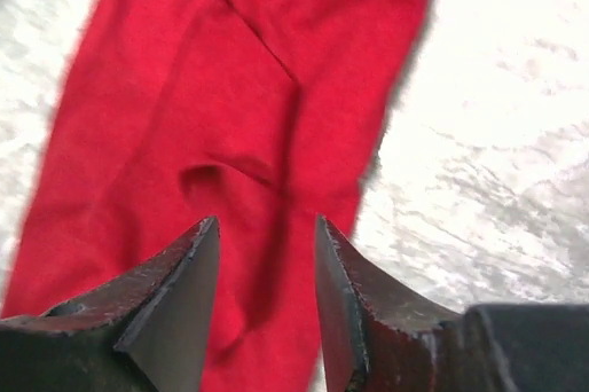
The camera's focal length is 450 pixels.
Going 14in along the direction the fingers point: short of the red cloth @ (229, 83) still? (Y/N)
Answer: N.
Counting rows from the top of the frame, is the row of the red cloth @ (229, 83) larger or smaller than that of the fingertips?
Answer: Smaller.
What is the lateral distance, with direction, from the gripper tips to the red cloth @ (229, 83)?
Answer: Left 1.1in.
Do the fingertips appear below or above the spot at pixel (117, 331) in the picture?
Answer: Above.
